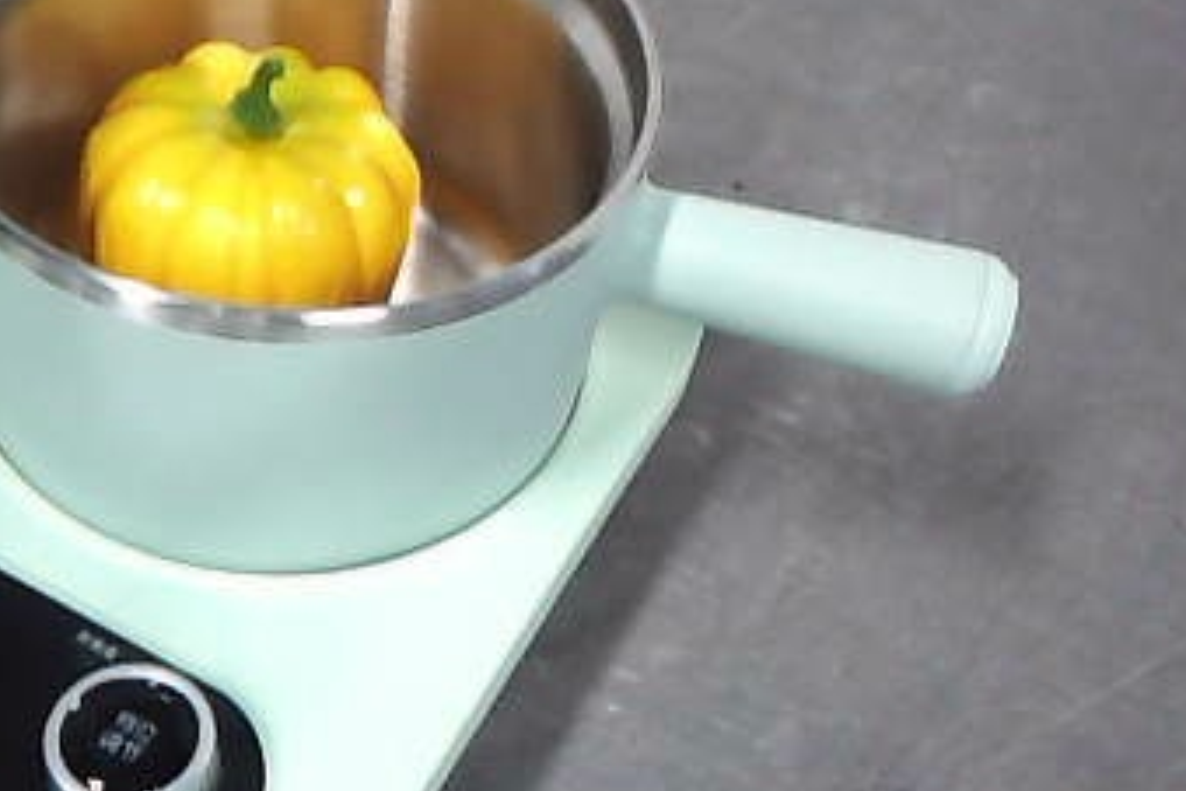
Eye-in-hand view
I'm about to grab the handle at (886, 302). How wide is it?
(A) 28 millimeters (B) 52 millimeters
A

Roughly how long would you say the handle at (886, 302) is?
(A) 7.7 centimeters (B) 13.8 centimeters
A

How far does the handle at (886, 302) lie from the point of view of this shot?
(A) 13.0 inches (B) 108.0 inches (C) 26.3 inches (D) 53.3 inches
A

